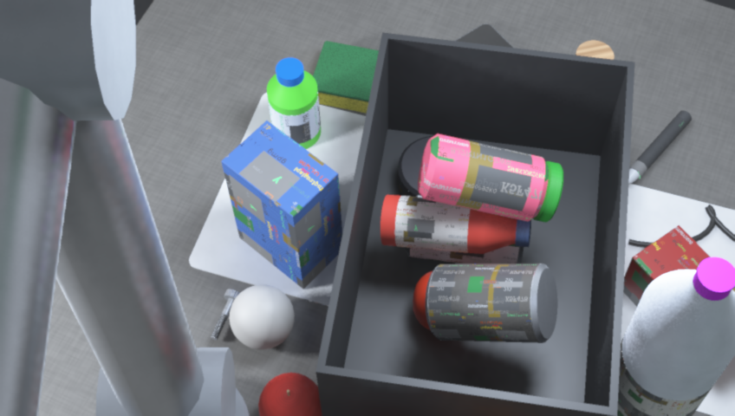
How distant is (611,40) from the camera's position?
1362 mm

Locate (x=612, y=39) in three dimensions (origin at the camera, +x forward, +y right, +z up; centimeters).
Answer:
(136.2, 30.0, 20.7)

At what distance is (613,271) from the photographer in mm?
1034

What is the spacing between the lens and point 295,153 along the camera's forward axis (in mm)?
1094

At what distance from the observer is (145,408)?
936 millimetres

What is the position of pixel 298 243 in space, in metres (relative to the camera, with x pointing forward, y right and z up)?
(1.109, -0.069, -0.036)

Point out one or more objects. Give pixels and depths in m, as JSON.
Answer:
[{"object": "box", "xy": [285, 203], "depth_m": 1.066}]

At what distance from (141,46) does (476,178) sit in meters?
0.524

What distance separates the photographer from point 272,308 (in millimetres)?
1117

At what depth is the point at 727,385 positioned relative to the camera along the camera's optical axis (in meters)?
1.134

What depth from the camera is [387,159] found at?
1274 mm

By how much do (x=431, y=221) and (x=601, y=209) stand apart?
21.0cm

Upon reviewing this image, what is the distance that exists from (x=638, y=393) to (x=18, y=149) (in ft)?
2.046

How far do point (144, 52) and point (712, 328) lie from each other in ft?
2.576

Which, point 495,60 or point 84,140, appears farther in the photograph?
point 495,60

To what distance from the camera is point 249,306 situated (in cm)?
111.6

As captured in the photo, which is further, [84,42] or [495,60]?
[495,60]

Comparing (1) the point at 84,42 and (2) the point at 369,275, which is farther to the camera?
(2) the point at 369,275
